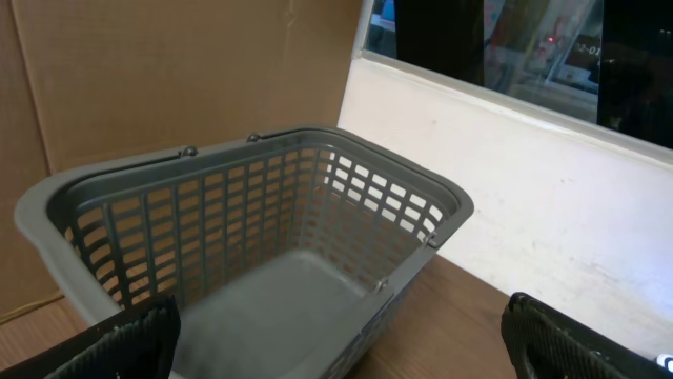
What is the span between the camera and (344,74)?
0.818m

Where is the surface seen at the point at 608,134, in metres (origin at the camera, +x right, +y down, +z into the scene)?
(0.458, -0.095, 0.576)

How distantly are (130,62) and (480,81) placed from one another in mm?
613

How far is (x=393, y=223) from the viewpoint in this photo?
0.542 m

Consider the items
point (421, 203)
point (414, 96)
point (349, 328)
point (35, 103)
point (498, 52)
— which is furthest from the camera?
point (414, 96)

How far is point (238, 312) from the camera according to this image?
0.525m

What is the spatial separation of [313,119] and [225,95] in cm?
26.2

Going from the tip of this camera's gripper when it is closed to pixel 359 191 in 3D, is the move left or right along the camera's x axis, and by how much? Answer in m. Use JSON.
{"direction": "right", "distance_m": 0.034}

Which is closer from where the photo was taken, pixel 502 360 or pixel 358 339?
pixel 358 339

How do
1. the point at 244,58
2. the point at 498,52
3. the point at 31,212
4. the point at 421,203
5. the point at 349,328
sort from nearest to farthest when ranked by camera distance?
the point at 349,328 < the point at 31,212 < the point at 421,203 < the point at 244,58 < the point at 498,52

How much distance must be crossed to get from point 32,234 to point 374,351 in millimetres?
468

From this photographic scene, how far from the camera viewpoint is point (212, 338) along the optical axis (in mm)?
480

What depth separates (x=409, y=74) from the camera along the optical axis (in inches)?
29.65

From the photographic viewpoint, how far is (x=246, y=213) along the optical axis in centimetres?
52.1

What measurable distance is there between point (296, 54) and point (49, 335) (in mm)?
597

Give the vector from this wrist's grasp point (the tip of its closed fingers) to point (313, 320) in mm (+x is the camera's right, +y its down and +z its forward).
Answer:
(-40, 174, 447)

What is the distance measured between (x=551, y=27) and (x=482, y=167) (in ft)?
0.900

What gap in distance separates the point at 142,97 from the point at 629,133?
0.770 m

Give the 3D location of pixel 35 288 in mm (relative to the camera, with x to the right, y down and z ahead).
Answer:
(-435, 141, 483)

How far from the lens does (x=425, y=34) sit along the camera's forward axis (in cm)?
73.0

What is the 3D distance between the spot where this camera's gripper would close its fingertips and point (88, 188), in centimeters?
33.1

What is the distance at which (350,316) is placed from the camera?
248mm

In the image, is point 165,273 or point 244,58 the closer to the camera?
point 165,273

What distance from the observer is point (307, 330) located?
0.527 m

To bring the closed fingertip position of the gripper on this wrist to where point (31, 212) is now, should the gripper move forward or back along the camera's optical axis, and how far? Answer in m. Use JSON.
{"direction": "forward", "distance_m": 0.171}

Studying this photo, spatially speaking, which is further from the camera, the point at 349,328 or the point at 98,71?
the point at 98,71

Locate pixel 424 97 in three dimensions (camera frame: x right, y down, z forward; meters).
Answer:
(0.183, -0.200, 0.738)
